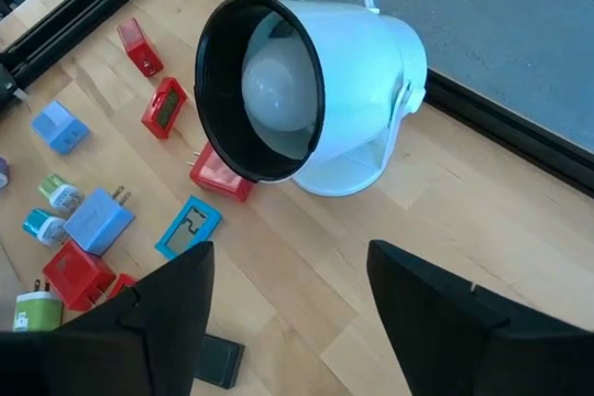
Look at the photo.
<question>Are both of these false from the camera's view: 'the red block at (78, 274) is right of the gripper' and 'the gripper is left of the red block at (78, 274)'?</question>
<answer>yes</answer>
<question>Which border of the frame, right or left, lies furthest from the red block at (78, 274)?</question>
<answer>right</answer>
